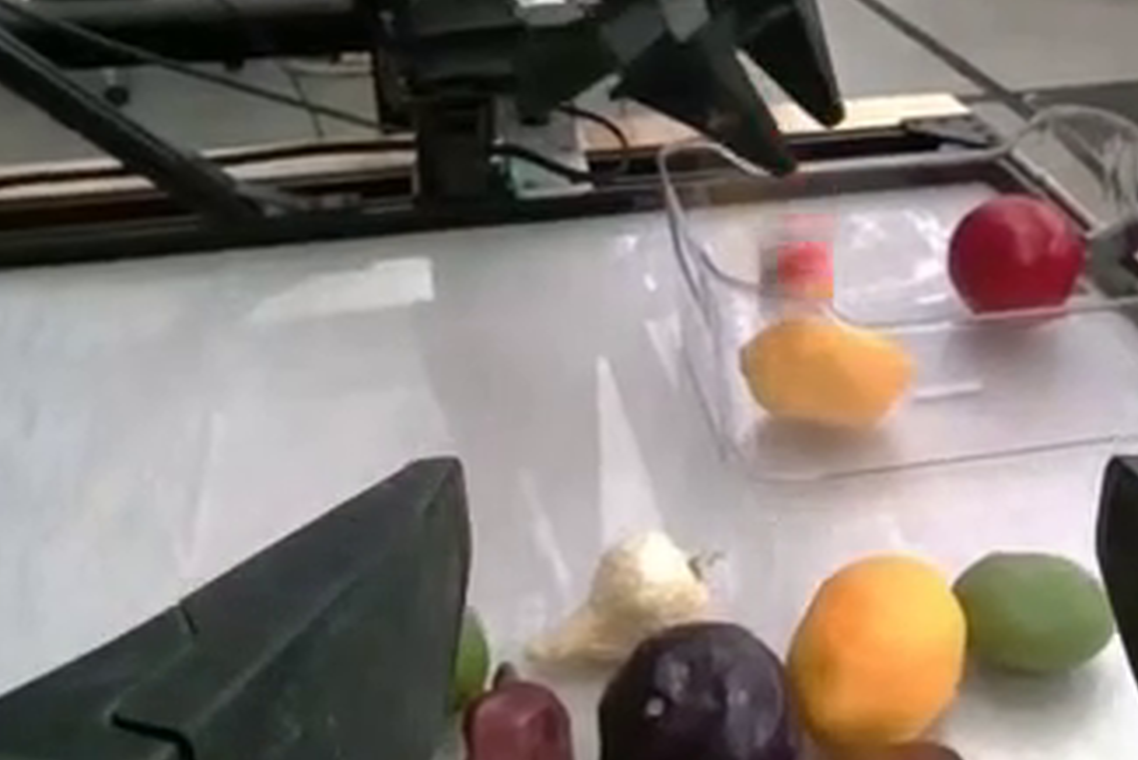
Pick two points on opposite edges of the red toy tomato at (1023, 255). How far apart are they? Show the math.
Real size ≈ 6.8 cm
Edges: (950, 255), (1083, 255)
Apparent size = 1083 - 950 = 133 px
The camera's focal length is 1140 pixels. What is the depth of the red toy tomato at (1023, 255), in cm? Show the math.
Depth = focal length * real size / apparent size = 1140 * 6.8 / 133 = 58.3 cm
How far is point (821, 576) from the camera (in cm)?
46.4
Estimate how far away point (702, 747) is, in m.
0.331
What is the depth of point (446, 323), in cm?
63.6
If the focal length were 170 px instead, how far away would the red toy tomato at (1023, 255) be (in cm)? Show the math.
Depth = focal length * real size / apparent size = 170 * 6.8 / 133 = 8.7 cm
